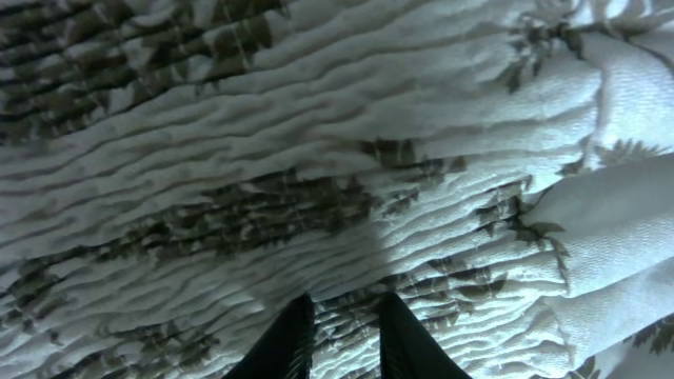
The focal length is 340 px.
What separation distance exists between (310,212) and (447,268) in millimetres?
39

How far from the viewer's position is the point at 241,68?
2.64 inches

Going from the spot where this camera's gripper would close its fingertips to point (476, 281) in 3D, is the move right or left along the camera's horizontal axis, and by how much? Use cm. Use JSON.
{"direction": "right", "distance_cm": 3.7}

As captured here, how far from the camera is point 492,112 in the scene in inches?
2.91

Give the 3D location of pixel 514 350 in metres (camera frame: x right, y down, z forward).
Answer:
(0.052, 0.047, 0.100)

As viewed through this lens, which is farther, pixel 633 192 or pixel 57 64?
pixel 633 192

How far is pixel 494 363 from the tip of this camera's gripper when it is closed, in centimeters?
5.2

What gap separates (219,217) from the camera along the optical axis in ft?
0.252

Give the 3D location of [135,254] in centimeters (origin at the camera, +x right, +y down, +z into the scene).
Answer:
(-4.6, 1.4, 7.7)

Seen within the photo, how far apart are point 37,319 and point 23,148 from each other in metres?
0.040

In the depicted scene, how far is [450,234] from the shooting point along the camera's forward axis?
8.5 centimetres

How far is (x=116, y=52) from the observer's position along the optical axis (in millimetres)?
63

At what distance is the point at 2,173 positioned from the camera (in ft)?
0.223

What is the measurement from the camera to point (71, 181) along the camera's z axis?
0.230ft

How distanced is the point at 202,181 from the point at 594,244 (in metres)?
0.097

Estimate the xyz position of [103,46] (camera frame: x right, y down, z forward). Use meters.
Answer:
(-0.044, -0.027, 0.063)

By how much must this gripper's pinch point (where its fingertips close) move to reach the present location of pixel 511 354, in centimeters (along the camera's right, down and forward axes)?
(5.2, 1.5, 0.6)

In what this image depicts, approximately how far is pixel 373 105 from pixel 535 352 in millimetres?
88

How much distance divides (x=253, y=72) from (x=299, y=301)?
54 millimetres

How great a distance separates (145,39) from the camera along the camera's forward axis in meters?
0.063

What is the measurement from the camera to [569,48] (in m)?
0.073

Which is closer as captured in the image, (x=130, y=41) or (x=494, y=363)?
(x=130, y=41)

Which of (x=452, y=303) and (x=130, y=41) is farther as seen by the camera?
(x=452, y=303)

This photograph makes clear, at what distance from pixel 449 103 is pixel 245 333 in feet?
0.244
